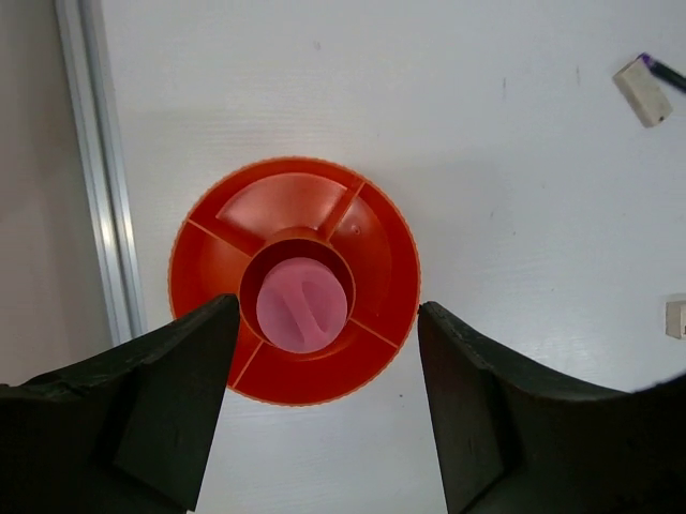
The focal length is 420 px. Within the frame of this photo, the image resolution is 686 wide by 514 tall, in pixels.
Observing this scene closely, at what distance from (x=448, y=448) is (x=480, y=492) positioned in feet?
0.083

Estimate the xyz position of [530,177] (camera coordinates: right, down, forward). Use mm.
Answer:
(156, -70, 349)

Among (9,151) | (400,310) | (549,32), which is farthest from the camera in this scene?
(549,32)

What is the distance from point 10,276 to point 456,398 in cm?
31.0

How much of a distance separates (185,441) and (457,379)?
0.068 metres

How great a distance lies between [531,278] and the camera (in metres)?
0.360

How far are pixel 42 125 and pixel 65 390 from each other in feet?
1.122

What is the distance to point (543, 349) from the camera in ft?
1.213

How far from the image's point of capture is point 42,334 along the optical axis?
0.992ft

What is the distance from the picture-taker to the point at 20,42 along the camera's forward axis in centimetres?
31.5

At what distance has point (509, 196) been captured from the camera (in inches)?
13.75

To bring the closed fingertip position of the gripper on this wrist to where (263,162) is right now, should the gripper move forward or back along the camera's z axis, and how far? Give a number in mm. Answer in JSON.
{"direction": "forward", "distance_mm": 86}

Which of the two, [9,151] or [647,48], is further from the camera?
[647,48]

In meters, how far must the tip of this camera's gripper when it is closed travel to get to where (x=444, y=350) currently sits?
0.051

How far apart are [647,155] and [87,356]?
50.1 centimetres

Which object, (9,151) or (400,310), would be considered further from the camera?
(9,151)

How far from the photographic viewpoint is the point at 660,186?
36.1 centimetres

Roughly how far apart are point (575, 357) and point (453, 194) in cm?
18.5

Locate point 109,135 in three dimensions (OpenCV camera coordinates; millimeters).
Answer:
(-184, -99, 329)

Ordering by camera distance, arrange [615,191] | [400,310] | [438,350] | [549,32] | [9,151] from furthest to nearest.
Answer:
[615,191] → [549,32] → [9,151] → [400,310] → [438,350]

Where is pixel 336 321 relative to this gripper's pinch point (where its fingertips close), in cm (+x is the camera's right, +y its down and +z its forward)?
(0.3, 1.1, 4.1)

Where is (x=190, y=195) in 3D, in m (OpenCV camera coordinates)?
(-0.118, -0.051, 0.325)

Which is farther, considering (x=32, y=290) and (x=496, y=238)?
(x=496, y=238)

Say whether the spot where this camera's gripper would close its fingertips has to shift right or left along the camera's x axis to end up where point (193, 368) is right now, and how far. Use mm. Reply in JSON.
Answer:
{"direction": "left", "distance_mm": 33}

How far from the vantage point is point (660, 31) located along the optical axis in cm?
34.4

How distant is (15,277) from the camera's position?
285 mm

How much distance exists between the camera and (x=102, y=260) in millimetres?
345
